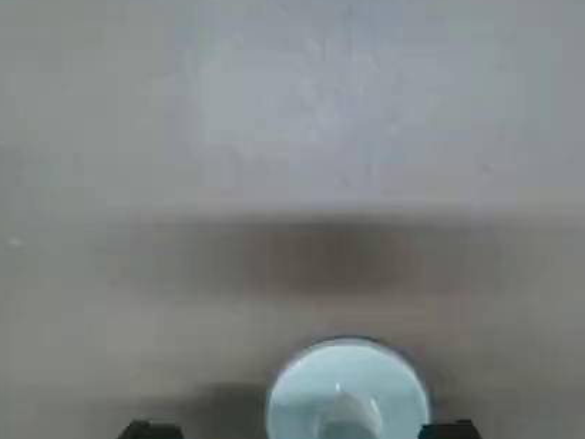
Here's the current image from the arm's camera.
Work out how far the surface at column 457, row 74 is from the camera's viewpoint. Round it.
19 cm
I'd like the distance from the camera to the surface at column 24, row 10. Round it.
20 cm
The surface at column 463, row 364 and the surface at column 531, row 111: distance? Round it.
9 cm
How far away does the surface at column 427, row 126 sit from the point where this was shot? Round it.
19 cm
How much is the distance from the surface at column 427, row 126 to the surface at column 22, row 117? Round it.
14 cm
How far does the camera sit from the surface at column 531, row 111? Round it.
19 cm
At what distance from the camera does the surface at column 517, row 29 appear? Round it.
19 cm
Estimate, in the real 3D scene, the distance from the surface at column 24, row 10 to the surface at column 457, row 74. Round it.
15 cm
